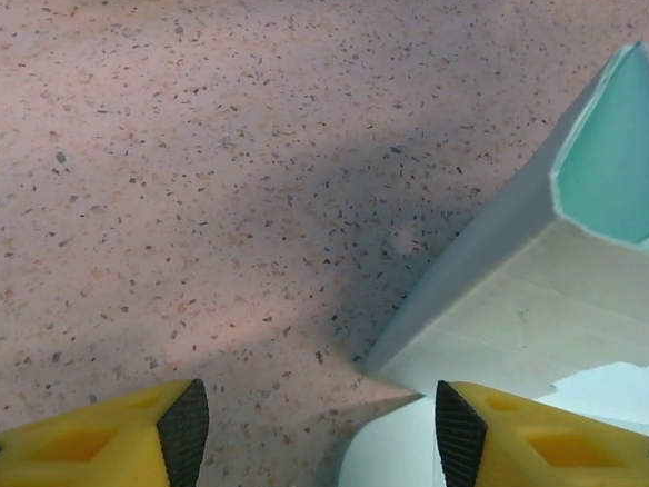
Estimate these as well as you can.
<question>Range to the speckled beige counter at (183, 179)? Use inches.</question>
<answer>6.6</answer>
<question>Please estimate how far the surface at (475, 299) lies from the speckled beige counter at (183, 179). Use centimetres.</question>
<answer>12.4</answer>
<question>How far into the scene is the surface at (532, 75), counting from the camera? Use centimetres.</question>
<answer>22.8</answer>
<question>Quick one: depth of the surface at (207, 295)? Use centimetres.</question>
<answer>15.0</answer>
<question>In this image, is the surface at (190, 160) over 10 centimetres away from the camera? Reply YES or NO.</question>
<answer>YES</answer>
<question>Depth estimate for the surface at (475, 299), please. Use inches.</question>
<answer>3.3</answer>
